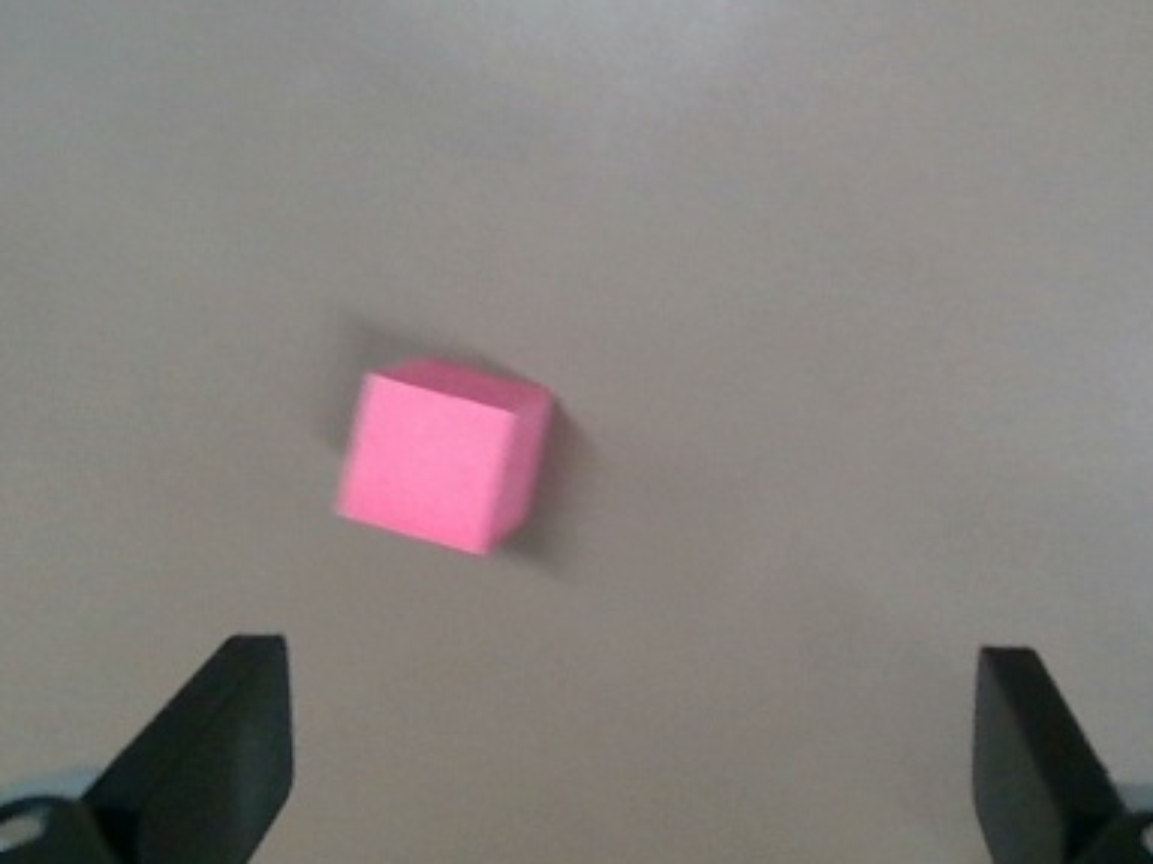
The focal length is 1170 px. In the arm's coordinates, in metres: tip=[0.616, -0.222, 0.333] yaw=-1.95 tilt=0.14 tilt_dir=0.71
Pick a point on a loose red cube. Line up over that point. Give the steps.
Loose red cube: pixel (444, 456)
Spot straight below the gripper: (783, 391)
Gap right in the picture ~ -0.130 m
Gap up in the picture ~ -0.016 m
Picture right, in the arm's axes = (cos(yaw), sin(yaw)) = (cos(-1.95), sin(-1.95)) = (-0.370, -0.929)
Picture up, in the arm's axes = (-sin(yaw), cos(yaw)) = (0.929, -0.370)
Move = gap right * picture right + gap up * picture up = -0.130 * (-0.370, -0.929) + (-0.016) * (0.929, -0.370) = (0.033, 0.127) m
Target = tip + move = (0.616, -0.222) + (0.033, 0.127) = (0.649, -0.095) m
Length of the move = sqrt(0.033**2 + 0.127**2) = 0.131 m
Lined up before the move (within 0.02 m)? 0.131 >= 0.02, so no
